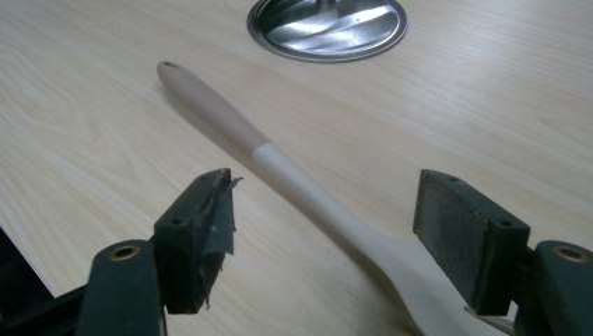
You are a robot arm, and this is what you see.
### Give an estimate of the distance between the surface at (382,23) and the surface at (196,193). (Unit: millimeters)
255 millimetres

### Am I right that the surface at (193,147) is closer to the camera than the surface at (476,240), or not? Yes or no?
No

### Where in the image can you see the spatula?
(308,189)

